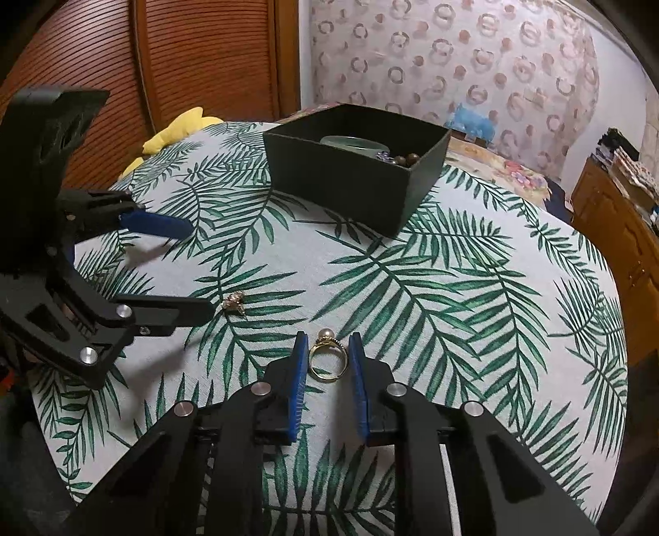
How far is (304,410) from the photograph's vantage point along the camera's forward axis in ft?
0.364

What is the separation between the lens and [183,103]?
0.701 metres

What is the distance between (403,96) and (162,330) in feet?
7.038

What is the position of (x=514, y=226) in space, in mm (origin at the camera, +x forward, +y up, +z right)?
(193, 50, 180)

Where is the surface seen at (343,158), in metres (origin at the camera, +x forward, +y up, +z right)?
(0.156, 0.080, 0.010)

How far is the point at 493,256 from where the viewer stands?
0.557 ft

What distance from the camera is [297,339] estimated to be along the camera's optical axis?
0.117 metres

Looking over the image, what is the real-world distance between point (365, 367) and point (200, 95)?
1.157 m

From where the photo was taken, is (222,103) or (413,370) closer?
(413,370)

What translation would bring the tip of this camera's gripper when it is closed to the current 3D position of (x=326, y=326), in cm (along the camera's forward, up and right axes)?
(1.0, 1.0, -0.2)

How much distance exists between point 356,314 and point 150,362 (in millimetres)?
131

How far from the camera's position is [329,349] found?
131 millimetres

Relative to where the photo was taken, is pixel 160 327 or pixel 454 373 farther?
pixel 454 373

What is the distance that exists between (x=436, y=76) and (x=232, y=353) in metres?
2.096

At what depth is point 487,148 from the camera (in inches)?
56.27

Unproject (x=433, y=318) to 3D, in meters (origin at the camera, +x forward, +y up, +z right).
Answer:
(0.140, -0.024, 0.062)

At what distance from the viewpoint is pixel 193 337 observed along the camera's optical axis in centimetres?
13.5

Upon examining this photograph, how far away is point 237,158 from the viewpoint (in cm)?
27.7

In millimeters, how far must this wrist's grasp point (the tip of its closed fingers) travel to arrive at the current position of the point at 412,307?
55

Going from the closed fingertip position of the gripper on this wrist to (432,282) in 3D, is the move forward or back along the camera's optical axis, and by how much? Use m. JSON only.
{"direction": "forward", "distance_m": 0.026}

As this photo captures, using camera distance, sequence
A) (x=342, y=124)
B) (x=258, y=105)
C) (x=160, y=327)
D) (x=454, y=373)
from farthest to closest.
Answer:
1. (x=258, y=105)
2. (x=342, y=124)
3. (x=454, y=373)
4. (x=160, y=327)

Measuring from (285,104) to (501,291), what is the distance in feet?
4.891

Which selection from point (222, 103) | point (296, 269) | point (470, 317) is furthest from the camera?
point (222, 103)

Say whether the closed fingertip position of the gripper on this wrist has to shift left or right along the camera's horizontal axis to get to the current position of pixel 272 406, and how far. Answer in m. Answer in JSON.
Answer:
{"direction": "left", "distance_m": 0.019}

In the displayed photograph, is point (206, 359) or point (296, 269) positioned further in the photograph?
point (296, 269)

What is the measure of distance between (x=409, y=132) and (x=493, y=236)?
0.134 meters

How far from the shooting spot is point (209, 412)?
70 millimetres
